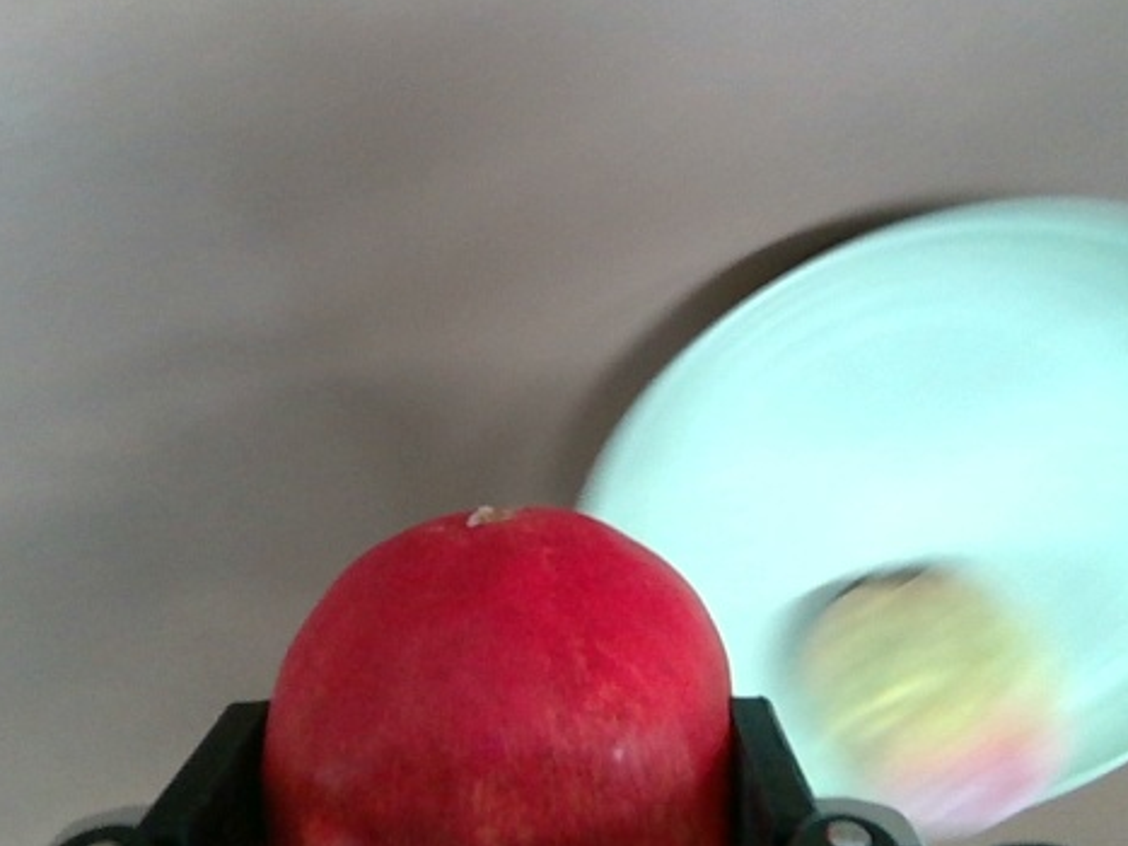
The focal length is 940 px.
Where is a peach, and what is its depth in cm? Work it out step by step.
Location: (933, 714)
Opposite edges: (843, 763), (1024, 630)
Size in pixels = √((1024 - 843)² + (763 - 630)²) = 225 px
Physical size ≈ 7.0 cm
Depth = focal length × physical size / size in pixels = 940 × 7.0 / 225 = 29.2 cm
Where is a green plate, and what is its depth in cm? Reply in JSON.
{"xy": [1037, 414], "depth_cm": 28.7}
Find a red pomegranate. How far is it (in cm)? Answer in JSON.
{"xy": [498, 738], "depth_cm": 12.3}
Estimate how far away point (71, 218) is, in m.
0.257
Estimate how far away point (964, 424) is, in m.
0.289
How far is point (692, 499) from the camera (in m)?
0.296
